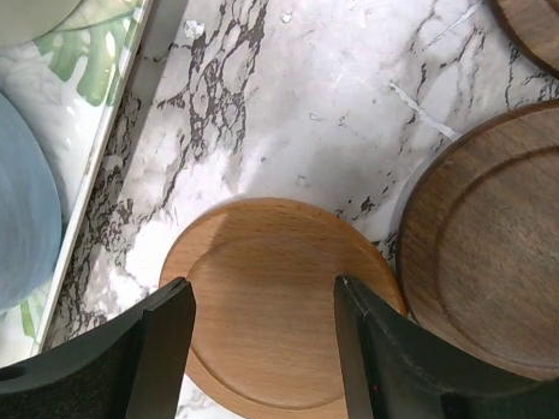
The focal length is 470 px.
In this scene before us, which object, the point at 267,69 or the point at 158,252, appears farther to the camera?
the point at 158,252

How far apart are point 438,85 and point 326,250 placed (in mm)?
58

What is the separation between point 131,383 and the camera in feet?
0.283

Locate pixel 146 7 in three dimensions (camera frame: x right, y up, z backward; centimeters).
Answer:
(-3.5, 5.4, -12.7)

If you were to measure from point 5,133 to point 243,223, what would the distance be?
0.080 meters

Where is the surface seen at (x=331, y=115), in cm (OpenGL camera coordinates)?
(1.5, 2.8, -14.1)

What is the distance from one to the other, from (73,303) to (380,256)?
128 mm

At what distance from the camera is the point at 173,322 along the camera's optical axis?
120 mm

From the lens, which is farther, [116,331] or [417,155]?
[417,155]

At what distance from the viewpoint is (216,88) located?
148 millimetres

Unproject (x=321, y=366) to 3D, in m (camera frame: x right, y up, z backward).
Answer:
(0.015, -0.056, -0.164)

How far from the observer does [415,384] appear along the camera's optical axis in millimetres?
65

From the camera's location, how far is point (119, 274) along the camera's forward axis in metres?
0.183

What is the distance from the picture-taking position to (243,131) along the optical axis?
5.92 inches

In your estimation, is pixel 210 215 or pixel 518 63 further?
pixel 210 215

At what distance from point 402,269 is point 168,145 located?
0.086m

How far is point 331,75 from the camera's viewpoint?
0.452 feet

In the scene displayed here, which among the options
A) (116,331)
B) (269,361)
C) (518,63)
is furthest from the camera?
(269,361)

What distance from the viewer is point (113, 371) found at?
0.260 feet

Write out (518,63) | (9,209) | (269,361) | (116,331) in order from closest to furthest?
(116,331) → (518,63) → (9,209) → (269,361)

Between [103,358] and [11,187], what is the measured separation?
0.091 m

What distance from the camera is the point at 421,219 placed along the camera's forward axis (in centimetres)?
13.7

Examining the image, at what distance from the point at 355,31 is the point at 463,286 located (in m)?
0.081
